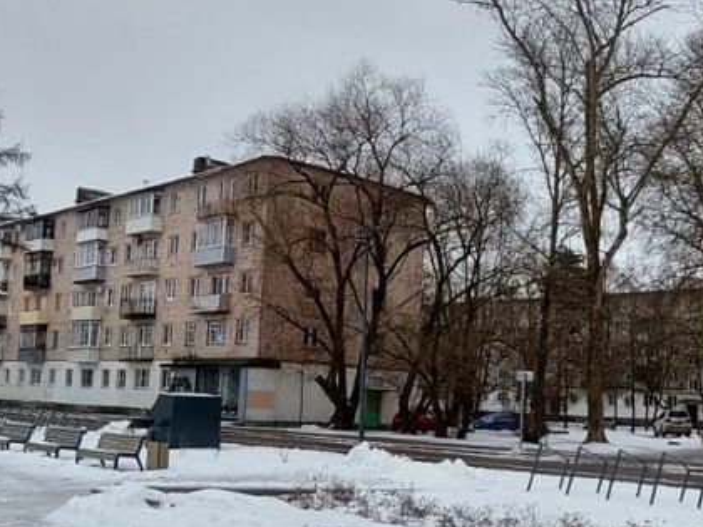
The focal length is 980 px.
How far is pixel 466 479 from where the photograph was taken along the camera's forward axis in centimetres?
1702

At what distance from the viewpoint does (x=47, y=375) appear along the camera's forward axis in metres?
78.3

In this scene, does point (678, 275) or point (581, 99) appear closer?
point (581, 99)

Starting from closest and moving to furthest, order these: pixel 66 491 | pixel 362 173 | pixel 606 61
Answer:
pixel 66 491, pixel 606 61, pixel 362 173

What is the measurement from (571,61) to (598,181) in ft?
15.1

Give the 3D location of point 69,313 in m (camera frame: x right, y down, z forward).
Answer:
(-20.26, 3.90, 77.09)

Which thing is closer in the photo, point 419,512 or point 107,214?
point 419,512

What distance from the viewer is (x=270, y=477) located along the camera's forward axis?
19.0 metres

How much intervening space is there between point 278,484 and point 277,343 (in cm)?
4273

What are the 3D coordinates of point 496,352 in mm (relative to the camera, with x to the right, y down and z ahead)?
(7319, 4470, 49447)

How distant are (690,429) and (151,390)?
35.5 meters

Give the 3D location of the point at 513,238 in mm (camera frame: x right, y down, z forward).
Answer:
(7917, -1265, 48084)

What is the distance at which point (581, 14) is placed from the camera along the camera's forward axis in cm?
3440

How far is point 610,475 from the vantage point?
1623 centimetres

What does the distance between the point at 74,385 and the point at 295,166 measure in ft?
117

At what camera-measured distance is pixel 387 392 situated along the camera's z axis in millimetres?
61633

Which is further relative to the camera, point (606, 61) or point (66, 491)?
point (606, 61)

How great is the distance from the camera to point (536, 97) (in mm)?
36503

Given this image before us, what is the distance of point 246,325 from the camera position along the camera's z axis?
61377 mm

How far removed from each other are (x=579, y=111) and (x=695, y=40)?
481 cm

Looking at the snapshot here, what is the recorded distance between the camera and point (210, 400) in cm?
2445

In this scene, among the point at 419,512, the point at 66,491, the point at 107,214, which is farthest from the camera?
the point at 107,214

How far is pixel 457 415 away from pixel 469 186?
1102 centimetres
